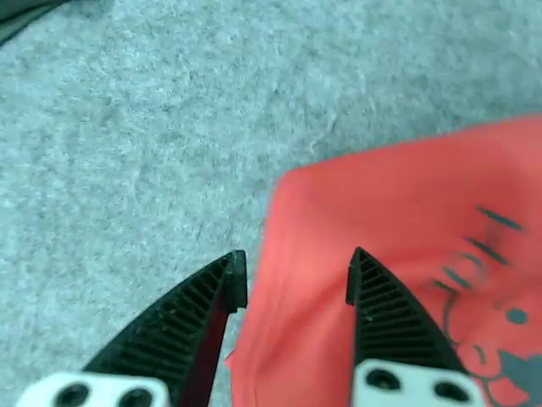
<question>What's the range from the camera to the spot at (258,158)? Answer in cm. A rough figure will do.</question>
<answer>19 centimeters.</answer>
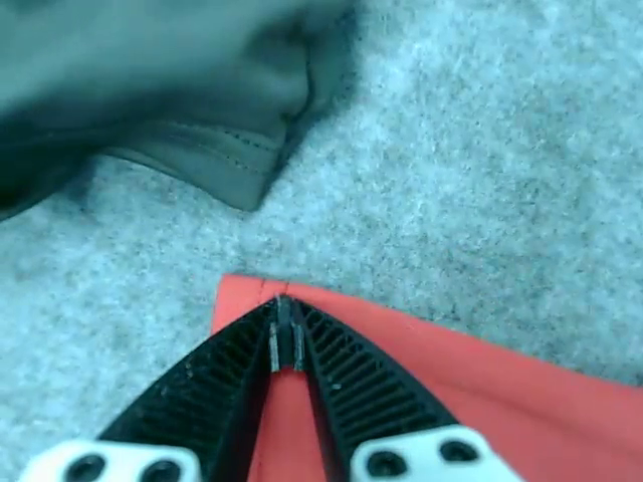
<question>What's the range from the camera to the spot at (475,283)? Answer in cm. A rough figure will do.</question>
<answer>12 centimeters.</answer>
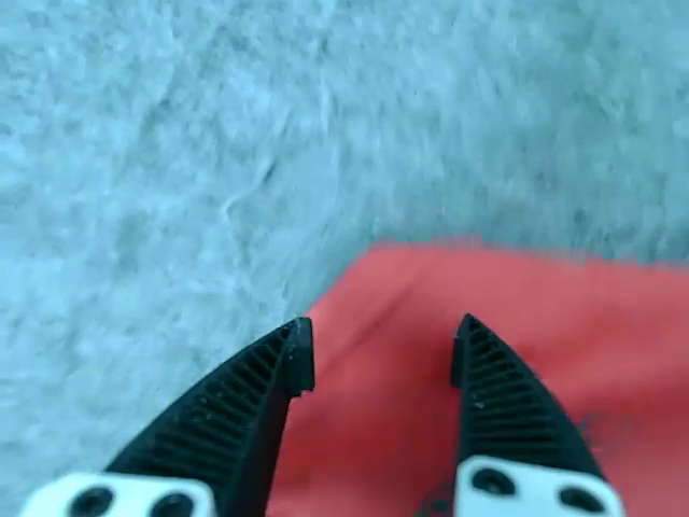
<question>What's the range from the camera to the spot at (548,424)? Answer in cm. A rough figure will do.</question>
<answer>9 centimeters.</answer>
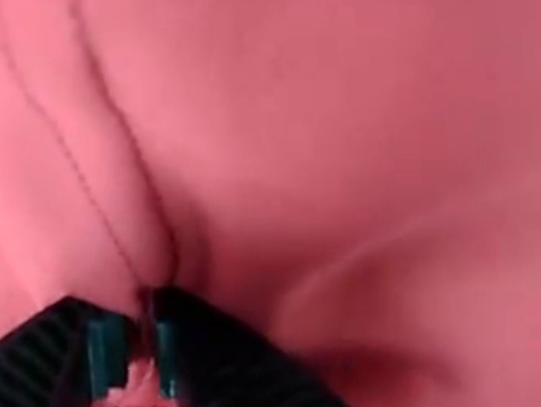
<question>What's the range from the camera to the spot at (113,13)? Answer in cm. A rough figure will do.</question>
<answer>8 centimeters.</answer>
